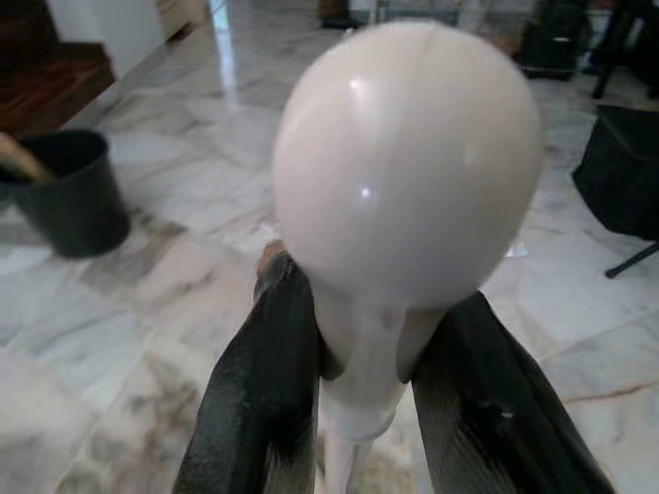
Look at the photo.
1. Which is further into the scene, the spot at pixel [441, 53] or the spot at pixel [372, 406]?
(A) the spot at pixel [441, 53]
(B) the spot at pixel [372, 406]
(B)
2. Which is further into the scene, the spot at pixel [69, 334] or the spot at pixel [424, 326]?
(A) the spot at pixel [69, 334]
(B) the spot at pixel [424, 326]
(A)
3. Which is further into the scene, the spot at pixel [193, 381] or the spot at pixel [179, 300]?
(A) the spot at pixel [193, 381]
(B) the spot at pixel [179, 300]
(B)
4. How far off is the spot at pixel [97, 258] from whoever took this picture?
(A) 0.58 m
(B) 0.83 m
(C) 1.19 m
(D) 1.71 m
(C)
